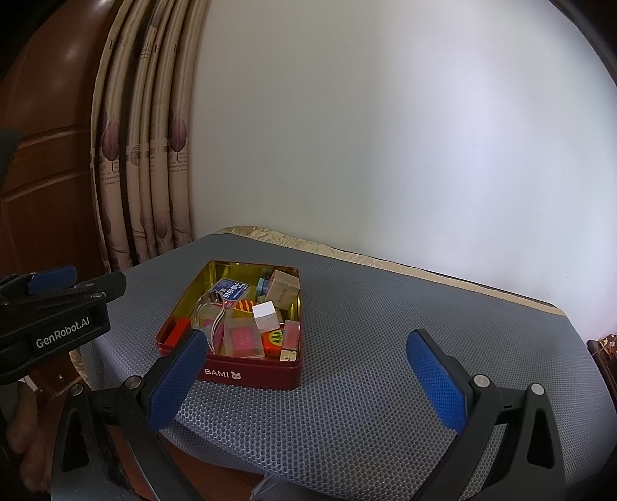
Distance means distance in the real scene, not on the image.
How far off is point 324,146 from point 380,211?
242 mm

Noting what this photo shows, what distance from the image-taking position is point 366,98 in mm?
512

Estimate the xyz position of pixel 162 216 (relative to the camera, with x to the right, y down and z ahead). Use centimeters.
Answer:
(-55.6, -18.0, 78.2)

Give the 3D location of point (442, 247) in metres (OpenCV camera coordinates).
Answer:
(0.382, -0.044, 0.588)

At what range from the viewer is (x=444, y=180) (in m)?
0.520

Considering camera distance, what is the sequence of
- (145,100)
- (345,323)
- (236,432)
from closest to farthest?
(236,432)
(345,323)
(145,100)

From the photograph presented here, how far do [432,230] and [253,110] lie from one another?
0.658 metres

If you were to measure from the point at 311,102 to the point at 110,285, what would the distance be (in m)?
0.675

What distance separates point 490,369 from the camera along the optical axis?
265mm

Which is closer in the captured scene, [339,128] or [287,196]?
[339,128]

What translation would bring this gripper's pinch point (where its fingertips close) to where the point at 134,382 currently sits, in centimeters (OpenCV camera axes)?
(-6.1, 0.5, -7.1)

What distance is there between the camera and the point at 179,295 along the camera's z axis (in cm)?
40.6

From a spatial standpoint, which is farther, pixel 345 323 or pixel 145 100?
pixel 145 100

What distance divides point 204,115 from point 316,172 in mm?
511

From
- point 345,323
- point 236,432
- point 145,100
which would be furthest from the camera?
point 145,100

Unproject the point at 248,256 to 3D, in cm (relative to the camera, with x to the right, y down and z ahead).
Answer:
(-15.1, -1.7, 60.7)

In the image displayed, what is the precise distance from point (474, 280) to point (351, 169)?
19.18 inches

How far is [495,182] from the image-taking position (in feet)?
1.496

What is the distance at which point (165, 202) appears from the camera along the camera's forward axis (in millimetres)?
776

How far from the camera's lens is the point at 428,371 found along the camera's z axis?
8.0 cm

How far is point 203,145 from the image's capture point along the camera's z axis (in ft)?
2.494

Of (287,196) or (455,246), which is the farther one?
(287,196)

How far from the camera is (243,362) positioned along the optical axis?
0.234 meters

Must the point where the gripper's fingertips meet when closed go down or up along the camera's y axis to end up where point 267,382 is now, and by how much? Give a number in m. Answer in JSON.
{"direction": "down", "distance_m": 0.102}

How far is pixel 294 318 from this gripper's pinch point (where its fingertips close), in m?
0.215

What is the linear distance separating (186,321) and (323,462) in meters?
0.244

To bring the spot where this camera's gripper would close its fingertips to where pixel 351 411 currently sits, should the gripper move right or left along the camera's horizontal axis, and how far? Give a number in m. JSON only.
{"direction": "right", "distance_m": 0.051}
